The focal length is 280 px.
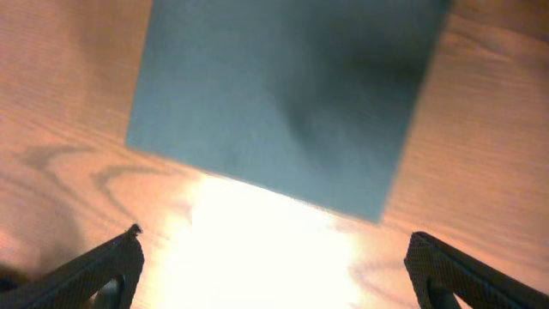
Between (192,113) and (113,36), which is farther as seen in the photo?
(113,36)

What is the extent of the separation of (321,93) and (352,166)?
0.173 ft

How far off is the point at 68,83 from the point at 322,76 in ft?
1.01

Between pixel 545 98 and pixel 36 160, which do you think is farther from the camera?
pixel 36 160

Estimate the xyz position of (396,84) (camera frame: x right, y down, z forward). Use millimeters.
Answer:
(79, -43, 175)

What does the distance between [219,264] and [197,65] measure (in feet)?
0.70

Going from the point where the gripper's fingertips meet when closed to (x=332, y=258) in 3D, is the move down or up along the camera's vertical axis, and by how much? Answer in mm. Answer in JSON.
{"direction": "down", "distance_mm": 72}

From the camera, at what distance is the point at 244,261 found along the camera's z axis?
300 mm

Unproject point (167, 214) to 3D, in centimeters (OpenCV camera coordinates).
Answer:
(-11.7, 6.9, 31.3)

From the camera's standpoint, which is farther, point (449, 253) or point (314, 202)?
point (314, 202)

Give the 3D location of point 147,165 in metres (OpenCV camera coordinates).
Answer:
(-0.139, 0.014, 0.312)

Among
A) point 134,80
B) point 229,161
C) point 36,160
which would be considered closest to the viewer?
point 229,161

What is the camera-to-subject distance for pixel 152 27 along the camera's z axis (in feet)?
0.66

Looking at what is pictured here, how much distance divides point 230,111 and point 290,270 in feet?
0.61

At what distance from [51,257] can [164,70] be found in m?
0.32

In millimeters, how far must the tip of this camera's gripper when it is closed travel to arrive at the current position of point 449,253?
54

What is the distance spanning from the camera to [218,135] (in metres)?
0.20

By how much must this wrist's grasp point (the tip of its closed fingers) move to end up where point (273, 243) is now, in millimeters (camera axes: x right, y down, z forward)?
(2, 59, 197)

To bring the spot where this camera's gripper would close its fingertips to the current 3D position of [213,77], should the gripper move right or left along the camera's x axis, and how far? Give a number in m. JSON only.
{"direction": "left", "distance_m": 0.042}

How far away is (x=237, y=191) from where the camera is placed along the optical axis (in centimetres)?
29.4

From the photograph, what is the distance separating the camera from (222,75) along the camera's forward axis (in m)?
0.20

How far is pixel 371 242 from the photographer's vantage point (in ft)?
0.89

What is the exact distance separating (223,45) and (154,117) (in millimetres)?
74

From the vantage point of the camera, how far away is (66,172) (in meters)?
0.34

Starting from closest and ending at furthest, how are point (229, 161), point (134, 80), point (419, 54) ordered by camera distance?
point (419, 54) → point (229, 161) → point (134, 80)

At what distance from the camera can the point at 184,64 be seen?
201 millimetres

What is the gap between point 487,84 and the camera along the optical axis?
23.8cm
